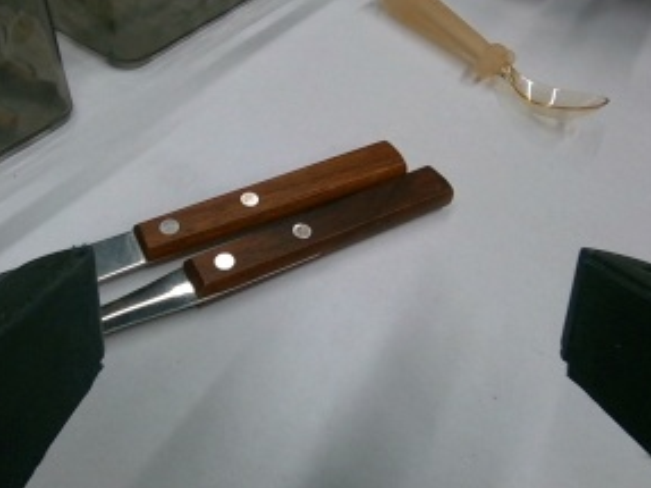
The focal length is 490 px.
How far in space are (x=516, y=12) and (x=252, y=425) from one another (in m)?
0.284

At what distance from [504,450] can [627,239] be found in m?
0.105

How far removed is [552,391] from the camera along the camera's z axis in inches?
5.86

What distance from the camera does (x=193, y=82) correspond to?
20.4 centimetres

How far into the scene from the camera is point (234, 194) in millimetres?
159

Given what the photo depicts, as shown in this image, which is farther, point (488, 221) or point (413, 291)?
point (488, 221)

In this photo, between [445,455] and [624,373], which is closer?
[624,373]

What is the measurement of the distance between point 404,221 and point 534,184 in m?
0.063

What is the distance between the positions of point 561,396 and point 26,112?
0.193 m

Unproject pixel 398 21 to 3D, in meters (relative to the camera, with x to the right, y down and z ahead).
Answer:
(0.039, -0.120, 0.265)

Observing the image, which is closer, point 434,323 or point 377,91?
point 434,323

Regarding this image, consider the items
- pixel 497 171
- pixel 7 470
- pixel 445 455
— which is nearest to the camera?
pixel 7 470

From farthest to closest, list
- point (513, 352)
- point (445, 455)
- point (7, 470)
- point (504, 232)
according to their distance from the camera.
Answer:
point (504, 232) → point (513, 352) → point (445, 455) → point (7, 470)

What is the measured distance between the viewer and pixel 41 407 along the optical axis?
6.7 centimetres

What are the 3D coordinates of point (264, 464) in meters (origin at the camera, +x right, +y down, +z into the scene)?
(-0.015, 0.054, 0.121)

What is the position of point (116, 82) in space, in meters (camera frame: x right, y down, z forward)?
(-0.086, -0.066, 0.195)

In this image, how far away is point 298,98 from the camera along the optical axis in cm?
21.0

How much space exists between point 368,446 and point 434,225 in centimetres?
8.2

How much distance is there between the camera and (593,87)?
0.259 m

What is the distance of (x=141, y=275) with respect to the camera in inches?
5.63

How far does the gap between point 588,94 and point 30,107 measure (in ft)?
0.821

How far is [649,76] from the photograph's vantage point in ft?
0.907

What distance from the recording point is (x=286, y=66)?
0.729ft
